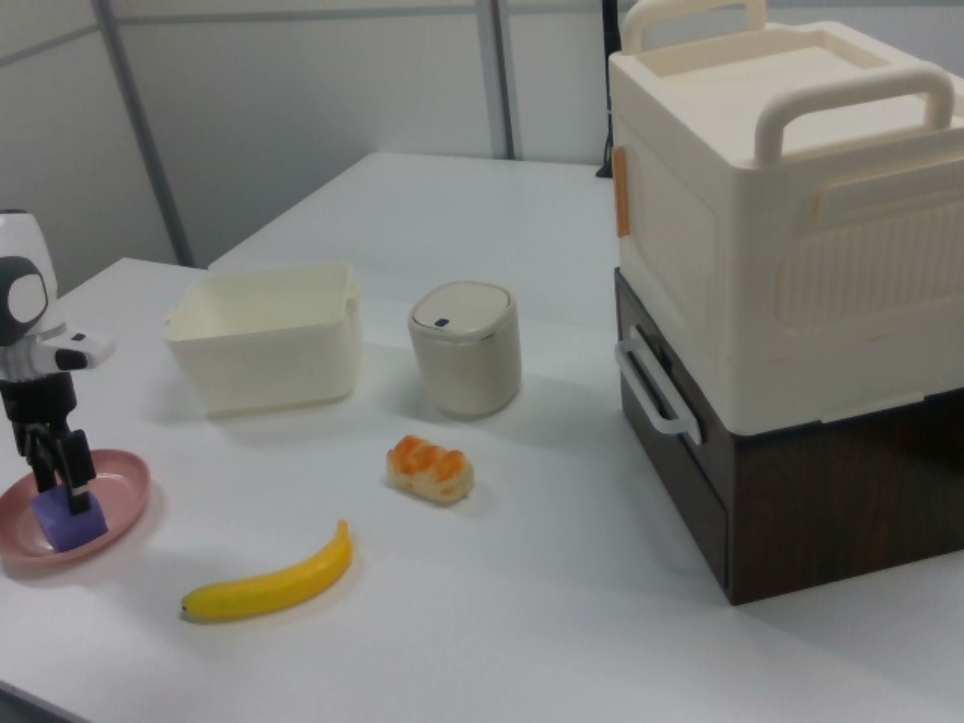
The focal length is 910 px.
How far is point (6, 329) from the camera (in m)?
0.903
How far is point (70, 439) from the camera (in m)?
1.016
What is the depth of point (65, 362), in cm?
100.3
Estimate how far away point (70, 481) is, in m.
1.023
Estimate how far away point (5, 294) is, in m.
0.894
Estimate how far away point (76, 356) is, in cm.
100.1
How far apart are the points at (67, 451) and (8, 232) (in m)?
0.244
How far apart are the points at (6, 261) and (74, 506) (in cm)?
30.0
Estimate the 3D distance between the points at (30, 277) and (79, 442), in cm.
19.7
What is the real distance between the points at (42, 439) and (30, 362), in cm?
10.0
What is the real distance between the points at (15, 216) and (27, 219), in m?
0.015
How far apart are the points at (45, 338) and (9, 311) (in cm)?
10.4
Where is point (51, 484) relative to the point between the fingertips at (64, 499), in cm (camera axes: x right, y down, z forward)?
-2.8, -1.4, 3.0
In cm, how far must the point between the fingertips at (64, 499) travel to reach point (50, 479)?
4.4
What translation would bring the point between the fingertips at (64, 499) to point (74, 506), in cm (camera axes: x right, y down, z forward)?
3.1, 0.3, -4.0
